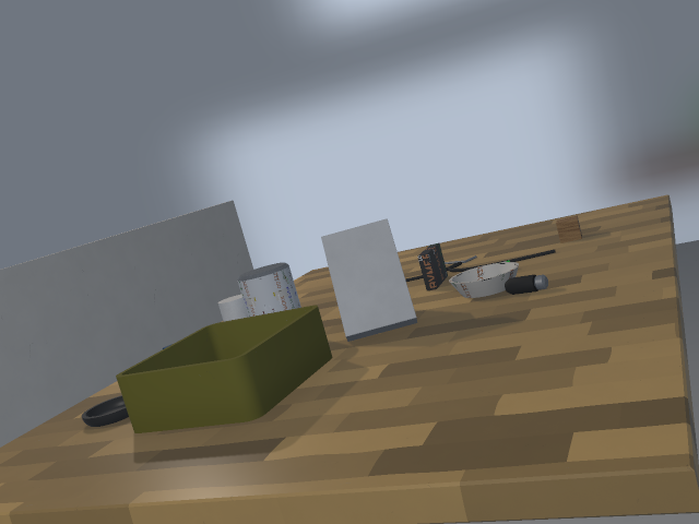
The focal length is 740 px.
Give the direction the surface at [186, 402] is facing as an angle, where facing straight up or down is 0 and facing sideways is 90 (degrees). ~90°
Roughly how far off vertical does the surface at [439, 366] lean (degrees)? ~90°
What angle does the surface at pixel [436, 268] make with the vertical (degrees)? ~1°
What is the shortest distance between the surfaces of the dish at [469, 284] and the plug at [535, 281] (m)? ~0.015m
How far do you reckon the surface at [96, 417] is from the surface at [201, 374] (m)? ~0.200m
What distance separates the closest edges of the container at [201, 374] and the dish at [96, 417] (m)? ~0.040m
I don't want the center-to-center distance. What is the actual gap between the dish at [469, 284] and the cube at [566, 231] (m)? ~0.201m
